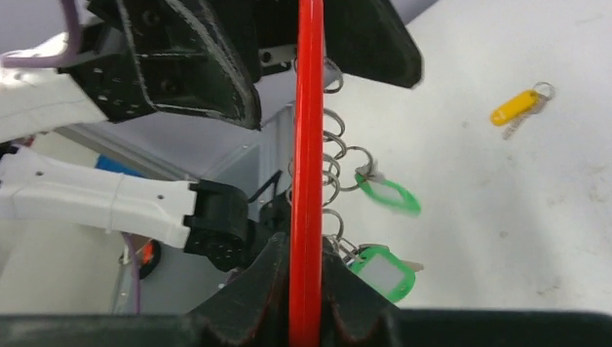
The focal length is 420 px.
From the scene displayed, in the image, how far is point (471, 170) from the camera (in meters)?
0.42

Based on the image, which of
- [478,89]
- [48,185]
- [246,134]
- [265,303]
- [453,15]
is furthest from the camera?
[246,134]

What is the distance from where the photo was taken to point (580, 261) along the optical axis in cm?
31.5

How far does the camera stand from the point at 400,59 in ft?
0.58

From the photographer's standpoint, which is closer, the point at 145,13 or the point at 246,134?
the point at 145,13

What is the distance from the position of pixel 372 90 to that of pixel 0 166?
0.45m

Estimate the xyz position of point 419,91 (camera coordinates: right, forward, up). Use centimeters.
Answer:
(14.3, 53.5, 10.3)

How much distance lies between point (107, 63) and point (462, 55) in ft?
1.30

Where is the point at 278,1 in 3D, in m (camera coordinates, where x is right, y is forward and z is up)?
(-0.013, 0.209, 0.084)

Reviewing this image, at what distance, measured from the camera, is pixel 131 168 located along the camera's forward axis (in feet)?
2.68

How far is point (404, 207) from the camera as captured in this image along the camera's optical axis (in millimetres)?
464

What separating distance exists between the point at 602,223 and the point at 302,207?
32.0 centimetres

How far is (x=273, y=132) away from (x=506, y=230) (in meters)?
0.47

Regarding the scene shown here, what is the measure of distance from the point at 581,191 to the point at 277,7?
0.943 ft

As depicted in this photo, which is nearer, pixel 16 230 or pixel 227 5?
pixel 227 5

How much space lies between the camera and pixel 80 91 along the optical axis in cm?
31.2

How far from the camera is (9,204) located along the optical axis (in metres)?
0.42

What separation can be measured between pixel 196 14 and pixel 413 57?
0.09m

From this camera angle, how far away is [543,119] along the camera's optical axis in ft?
1.29

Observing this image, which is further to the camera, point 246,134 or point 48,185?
point 246,134

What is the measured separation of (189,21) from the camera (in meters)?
0.16

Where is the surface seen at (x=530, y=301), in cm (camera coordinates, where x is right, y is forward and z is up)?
(17.8, 32.7, -10.1)

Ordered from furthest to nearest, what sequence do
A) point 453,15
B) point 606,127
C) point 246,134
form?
point 246,134, point 453,15, point 606,127
